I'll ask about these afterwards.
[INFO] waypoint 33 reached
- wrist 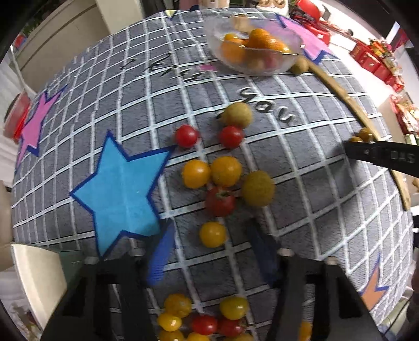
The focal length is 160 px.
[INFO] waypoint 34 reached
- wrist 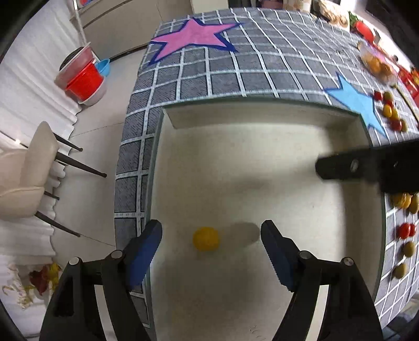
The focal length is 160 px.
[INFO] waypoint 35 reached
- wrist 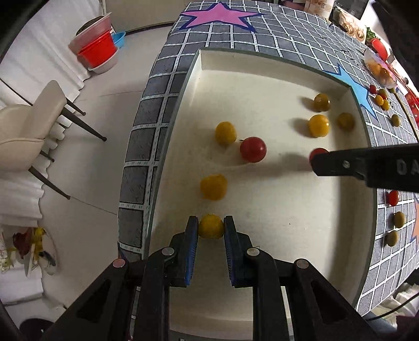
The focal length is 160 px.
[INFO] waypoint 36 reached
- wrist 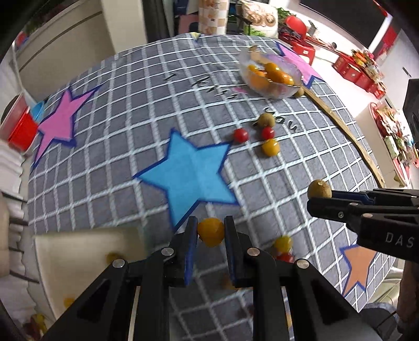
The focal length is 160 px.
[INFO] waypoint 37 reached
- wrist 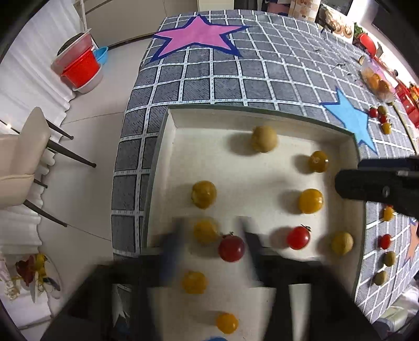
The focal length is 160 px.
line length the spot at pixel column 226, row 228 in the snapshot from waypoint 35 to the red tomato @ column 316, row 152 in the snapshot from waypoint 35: 10.0 centimetres
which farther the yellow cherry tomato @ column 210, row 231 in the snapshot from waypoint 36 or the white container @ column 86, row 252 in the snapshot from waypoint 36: the white container
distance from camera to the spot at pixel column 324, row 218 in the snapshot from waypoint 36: 11.4 centimetres
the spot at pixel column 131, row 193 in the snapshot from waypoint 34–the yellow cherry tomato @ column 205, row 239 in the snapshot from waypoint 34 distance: 9.1 centimetres
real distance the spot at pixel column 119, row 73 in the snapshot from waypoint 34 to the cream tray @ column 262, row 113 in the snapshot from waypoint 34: 161.9 centimetres
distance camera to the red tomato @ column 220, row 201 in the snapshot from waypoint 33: 10.8 centimetres
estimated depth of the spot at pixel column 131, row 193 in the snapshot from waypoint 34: 15.2 centimetres
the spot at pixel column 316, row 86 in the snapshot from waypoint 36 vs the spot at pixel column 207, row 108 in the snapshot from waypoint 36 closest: the spot at pixel column 207, row 108 in the snapshot from waypoint 36
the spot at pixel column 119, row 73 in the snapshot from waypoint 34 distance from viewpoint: 110.0 centimetres
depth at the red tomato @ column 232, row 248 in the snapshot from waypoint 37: 11.7 centimetres
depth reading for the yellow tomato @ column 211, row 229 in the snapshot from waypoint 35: 11.2 centimetres
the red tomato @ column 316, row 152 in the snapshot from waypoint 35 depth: 11.8 centimetres
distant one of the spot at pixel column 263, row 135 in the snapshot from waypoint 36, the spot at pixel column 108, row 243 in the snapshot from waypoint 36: the spot at pixel column 263, row 135 in the snapshot from waypoint 36
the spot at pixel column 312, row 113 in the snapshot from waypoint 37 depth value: 17.0 centimetres
